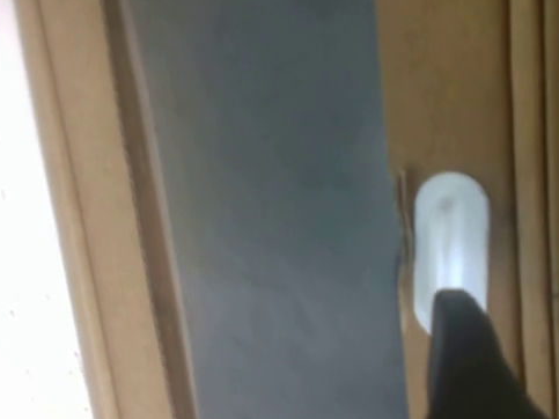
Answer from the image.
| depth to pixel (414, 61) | 14.0 centimetres |
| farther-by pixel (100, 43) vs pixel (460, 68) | 4.4 centimetres |
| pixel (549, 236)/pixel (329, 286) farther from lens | pixel (329, 286) |
